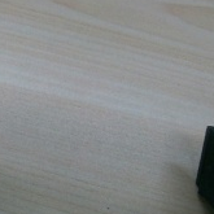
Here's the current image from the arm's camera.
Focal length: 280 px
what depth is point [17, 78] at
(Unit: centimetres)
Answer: 11.5
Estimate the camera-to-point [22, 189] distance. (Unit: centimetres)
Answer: 9.3
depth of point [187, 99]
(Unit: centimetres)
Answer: 12.6
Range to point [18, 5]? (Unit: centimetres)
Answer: 13.6
